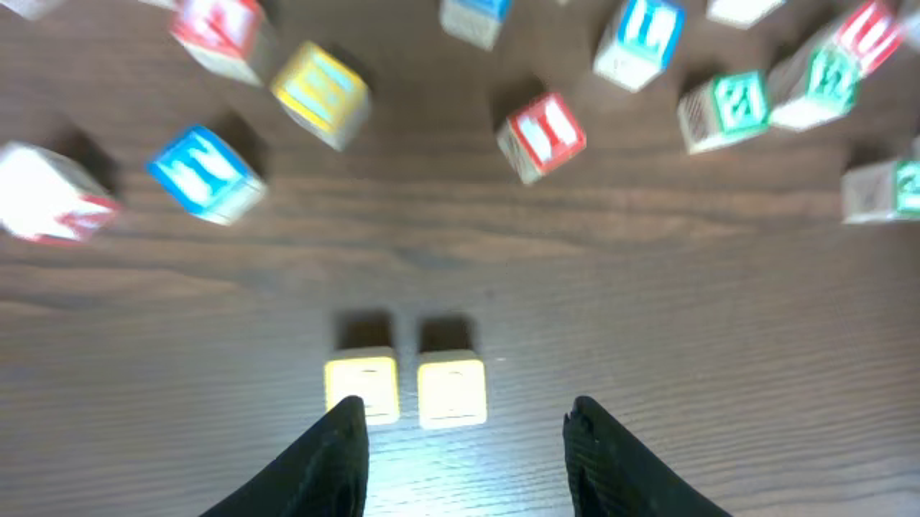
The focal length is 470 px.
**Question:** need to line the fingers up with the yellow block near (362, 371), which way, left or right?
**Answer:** left

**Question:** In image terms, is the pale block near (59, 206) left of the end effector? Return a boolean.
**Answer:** true

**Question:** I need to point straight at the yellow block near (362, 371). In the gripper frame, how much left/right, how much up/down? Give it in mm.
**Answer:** 45 mm left, 67 mm down

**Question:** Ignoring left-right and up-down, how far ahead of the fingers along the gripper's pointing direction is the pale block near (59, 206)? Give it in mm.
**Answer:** 115 mm

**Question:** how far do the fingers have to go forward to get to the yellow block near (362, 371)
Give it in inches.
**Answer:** 3.8 in

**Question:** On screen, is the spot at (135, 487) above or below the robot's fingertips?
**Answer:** below

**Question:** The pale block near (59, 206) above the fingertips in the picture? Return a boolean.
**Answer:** true

